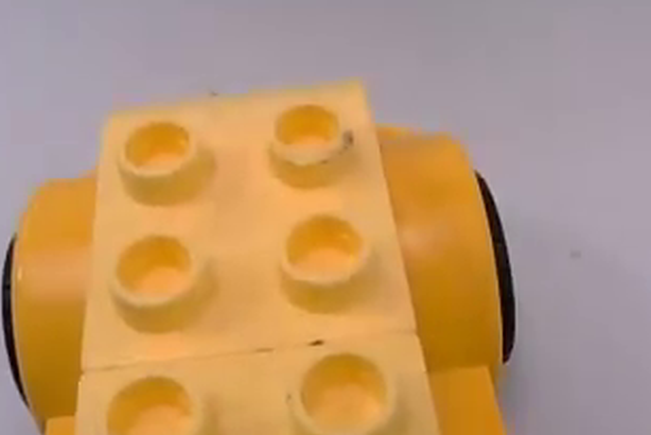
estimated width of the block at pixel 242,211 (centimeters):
3.1
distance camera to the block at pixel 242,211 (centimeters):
8.8
